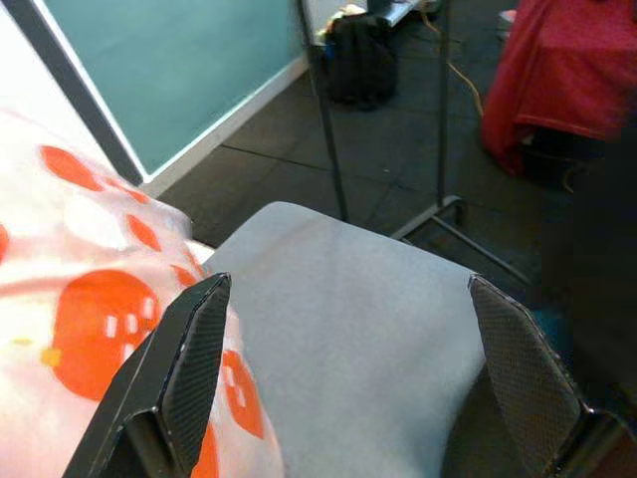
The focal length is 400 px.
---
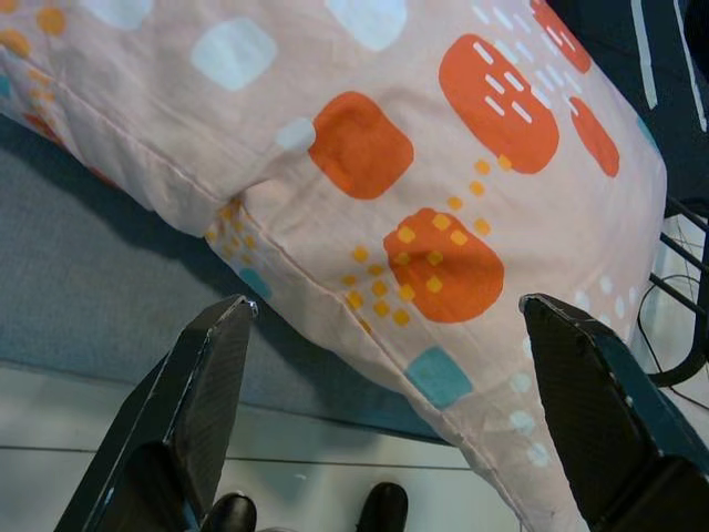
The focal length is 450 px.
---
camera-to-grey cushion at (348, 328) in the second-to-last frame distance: 56.7cm
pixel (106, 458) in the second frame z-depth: 6.4cm
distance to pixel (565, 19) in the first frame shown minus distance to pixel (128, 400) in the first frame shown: 89.8cm
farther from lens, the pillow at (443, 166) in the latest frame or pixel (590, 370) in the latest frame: the pillow at (443, 166) in the latest frame
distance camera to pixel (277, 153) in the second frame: 25.8cm
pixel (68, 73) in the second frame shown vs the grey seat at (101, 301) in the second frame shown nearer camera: pixel (68, 73) in the second frame shown
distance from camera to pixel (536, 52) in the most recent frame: 32.1cm
